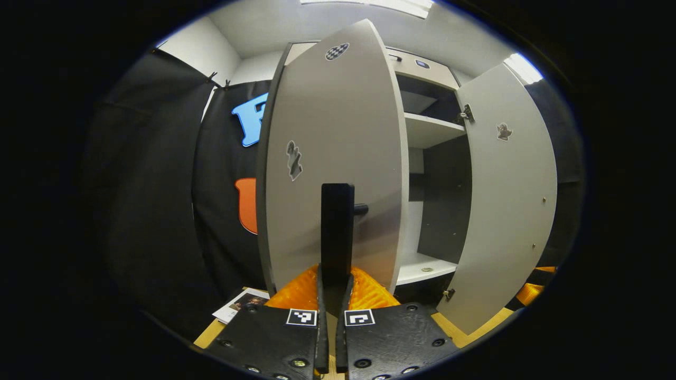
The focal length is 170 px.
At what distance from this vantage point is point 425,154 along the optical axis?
373 millimetres

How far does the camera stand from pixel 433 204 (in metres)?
0.349

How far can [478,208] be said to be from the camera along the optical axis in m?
0.209

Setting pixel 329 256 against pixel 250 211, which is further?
pixel 250 211

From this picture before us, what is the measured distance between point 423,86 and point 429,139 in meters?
0.130

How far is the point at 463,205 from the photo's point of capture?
0.827 ft

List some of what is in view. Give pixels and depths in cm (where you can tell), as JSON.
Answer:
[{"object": "printed card", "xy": [240, 305]}, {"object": "shoe cabinet", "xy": [430, 129], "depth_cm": 24.5}, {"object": "wooden table", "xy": [478, 330]}]

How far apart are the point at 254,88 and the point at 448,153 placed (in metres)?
0.751

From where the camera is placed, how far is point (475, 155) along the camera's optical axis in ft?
0.688

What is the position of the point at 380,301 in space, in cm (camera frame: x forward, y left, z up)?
(8.0, -2.6, -7.4)

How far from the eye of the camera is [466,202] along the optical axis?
24.4 centimetres

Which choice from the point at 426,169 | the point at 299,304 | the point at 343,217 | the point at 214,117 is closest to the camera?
the point at 299,304

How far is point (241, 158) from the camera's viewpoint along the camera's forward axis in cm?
53.8

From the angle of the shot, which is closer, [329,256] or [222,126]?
[329,256]

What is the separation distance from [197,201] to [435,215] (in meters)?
0.831

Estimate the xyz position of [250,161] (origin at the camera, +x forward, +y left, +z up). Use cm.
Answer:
(54.2, 31.2, 12.9)

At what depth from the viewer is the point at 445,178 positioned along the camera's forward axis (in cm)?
30.8

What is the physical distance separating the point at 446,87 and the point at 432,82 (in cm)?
3.6
